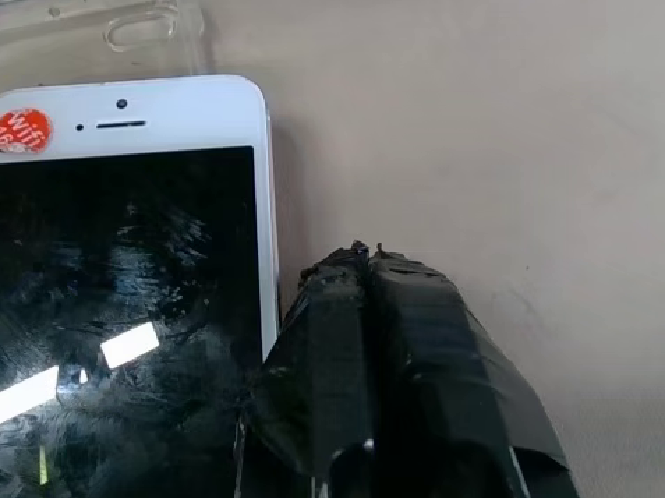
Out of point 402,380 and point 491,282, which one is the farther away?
point 491,282
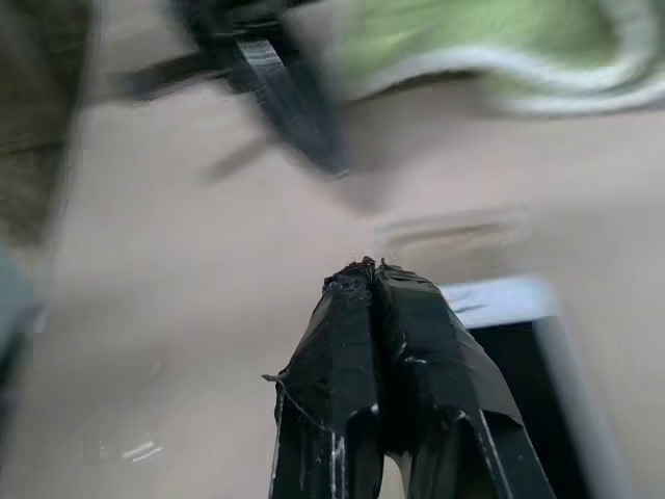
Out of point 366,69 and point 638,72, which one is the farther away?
point 366,69
